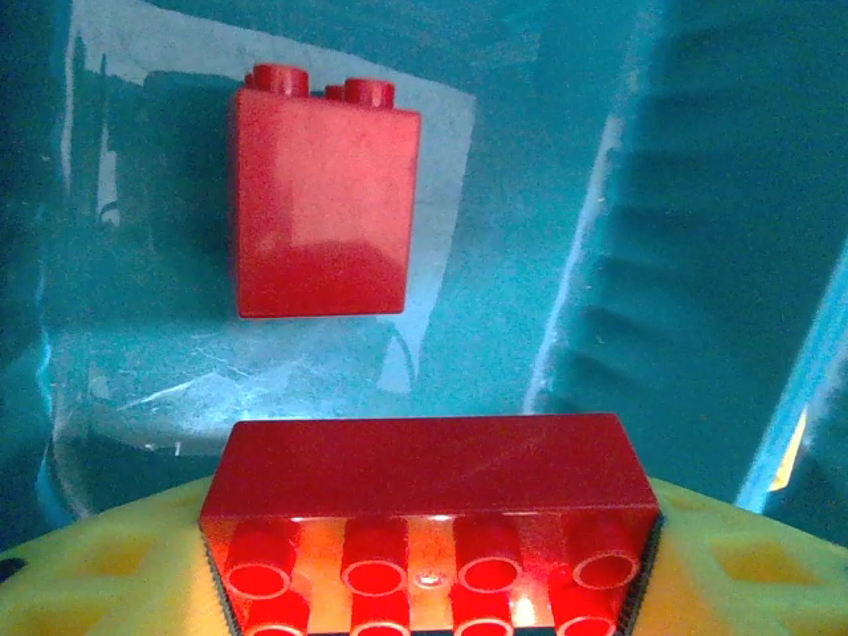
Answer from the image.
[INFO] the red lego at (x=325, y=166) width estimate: 32 millimeters
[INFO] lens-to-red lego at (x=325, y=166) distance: 88 millimeters
